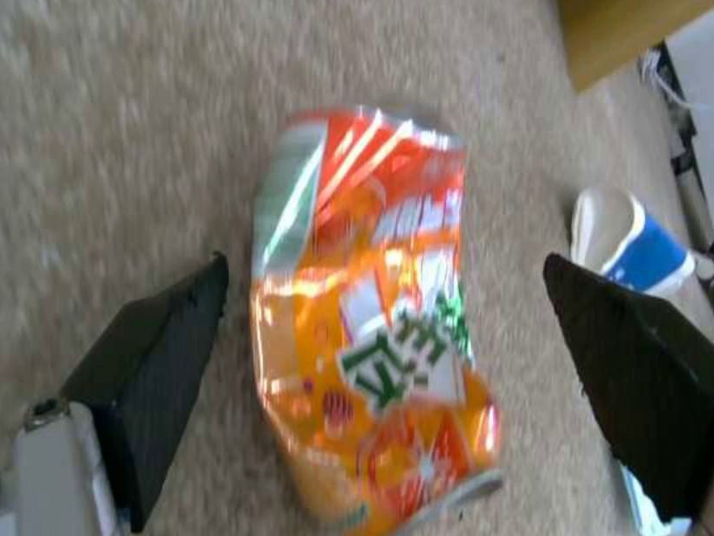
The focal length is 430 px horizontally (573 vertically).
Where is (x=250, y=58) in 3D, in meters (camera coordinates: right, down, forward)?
(-0.040, -0.059, 0.159)

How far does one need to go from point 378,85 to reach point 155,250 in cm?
13.4

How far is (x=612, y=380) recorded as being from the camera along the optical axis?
100 millimetres

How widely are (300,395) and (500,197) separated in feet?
0.71

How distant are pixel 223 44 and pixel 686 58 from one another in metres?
1.56

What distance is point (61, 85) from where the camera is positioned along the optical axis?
111mm

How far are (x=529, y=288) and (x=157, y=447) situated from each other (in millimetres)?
267

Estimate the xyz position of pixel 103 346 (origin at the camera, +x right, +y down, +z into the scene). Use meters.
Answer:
(-0.049, 0.011, 0.081)

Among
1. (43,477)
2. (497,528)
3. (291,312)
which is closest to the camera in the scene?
(43,477)

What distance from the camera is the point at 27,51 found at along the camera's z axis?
0.352 feet

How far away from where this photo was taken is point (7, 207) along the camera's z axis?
9.7cm

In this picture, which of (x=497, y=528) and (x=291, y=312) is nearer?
(x=291, y=312)

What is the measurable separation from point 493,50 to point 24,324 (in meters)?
0.34

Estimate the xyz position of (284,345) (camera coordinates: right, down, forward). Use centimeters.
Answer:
(-2.1, 1.7, 12.2)

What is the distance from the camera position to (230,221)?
0.14 m

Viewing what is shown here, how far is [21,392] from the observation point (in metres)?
0.09

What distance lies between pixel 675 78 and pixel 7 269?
1654 mm

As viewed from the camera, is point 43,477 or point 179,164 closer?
point 43,477

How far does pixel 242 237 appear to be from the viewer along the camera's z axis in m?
0.14

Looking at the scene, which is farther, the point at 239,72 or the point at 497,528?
the point at 497,528

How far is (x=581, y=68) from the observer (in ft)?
1.61

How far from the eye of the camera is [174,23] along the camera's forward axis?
0.14 meters

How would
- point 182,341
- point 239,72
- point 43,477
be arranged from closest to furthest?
point 43,477, point 182,341, point 239,72
